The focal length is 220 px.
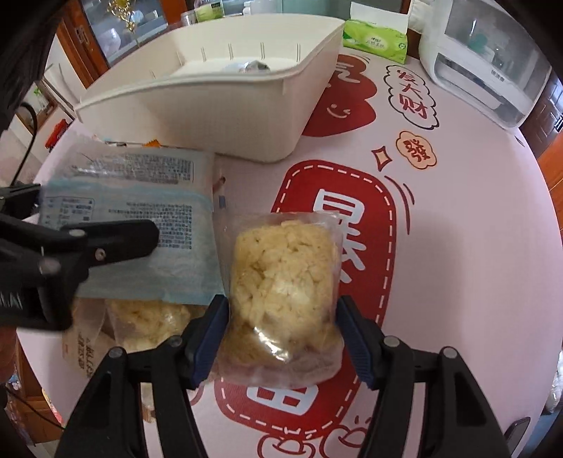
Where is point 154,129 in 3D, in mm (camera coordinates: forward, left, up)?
(159, 123, 109)

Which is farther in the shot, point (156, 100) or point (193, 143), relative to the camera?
point (193, 143)

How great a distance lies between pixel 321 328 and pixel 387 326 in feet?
0.195

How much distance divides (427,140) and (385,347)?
0.225m

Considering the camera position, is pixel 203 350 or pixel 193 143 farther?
pixel 193 143

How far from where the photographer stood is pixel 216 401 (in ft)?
0.357

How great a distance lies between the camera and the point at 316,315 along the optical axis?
0.311 ft

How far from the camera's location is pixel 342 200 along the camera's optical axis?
0.154 m

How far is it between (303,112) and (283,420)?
0.218 meters

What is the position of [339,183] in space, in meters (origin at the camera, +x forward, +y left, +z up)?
(0.160, -0.044, 0.046)

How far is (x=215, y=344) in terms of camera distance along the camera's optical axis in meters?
0.084

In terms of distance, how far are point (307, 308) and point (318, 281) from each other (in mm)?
14

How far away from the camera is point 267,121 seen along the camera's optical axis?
0.402 ft

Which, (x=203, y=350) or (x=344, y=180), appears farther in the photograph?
(x=344, y=180)

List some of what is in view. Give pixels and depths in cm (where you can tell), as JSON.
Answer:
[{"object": "pink printed tablecloth", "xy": [457, 218], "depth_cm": 14.6}, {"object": "green tissue pack", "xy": [374, 38]}, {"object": "large cream rectangular plastic bin", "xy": [225, 105], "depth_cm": 11.5}]

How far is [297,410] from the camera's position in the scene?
0.105 m

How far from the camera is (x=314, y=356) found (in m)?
0.092

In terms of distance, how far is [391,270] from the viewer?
5.28 inches
